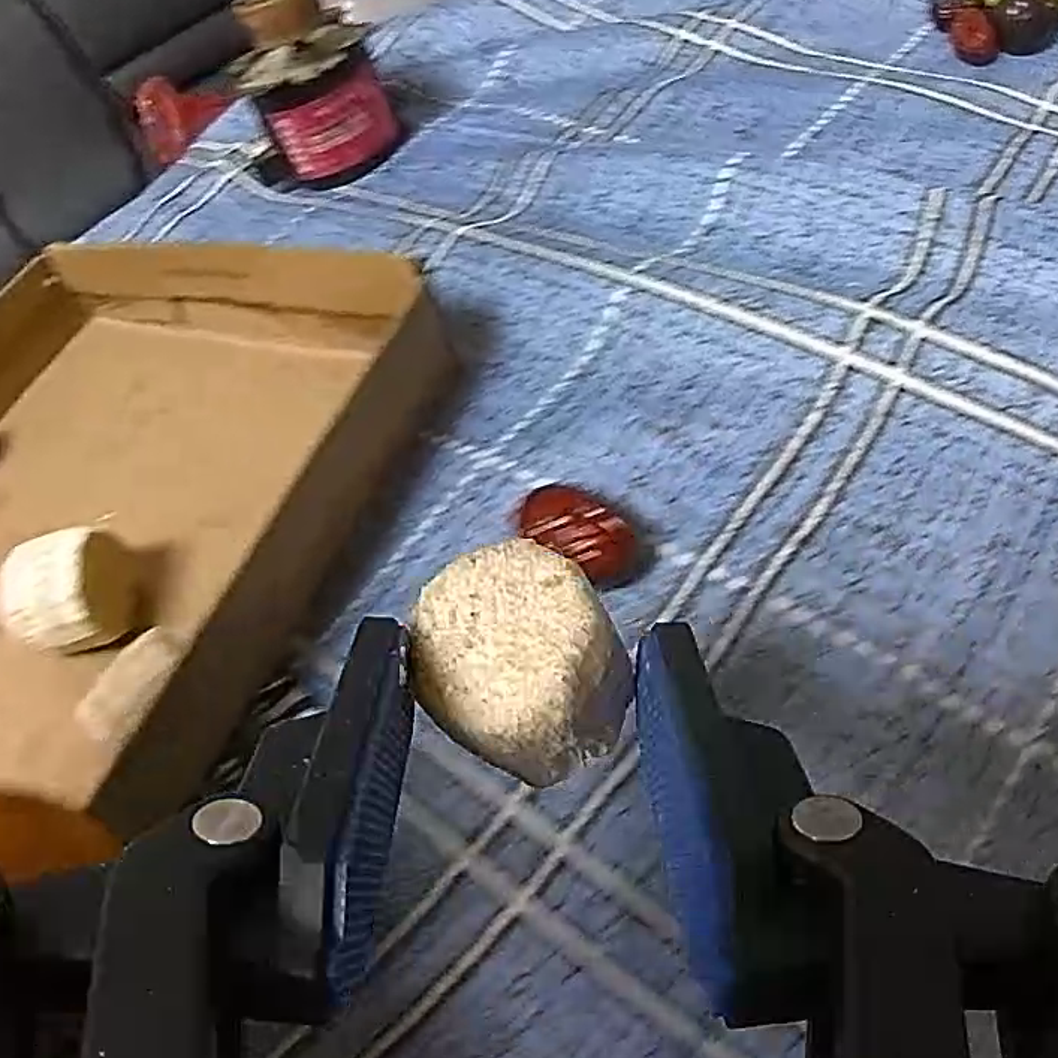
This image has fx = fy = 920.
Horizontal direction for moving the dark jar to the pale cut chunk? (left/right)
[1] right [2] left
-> 1
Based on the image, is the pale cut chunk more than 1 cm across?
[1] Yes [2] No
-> 1
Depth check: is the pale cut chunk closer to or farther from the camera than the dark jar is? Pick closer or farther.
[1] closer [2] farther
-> 1
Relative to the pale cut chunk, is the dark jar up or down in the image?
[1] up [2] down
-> 1
